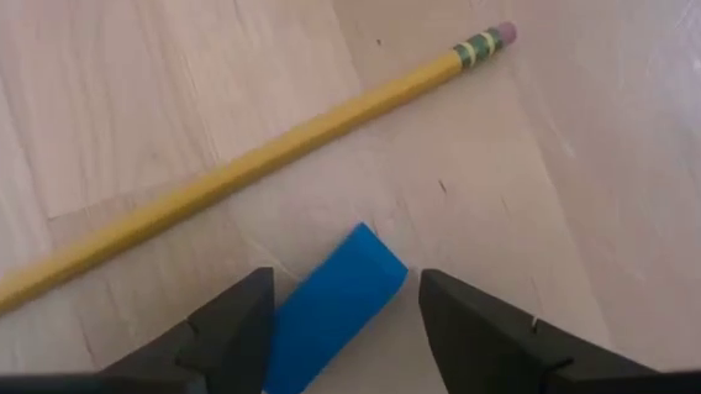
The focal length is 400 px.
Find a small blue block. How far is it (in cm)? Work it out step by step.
Position in the image: (330, 313)
Edge pixels: (295, 289), (349, 341)
Apparent size = sqrt((349 - 295)^2 + (341 - 289)^2) = 75 px
Actual size: about 1.8 cm
Depth = focal length * actual size / apparent size = 400 * 1.8 / 75 = 9.6 cm
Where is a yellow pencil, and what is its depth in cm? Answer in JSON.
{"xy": [221, 185], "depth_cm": 9.4}
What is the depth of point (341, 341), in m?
0.094
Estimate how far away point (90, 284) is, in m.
0.085
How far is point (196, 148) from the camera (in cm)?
9.4
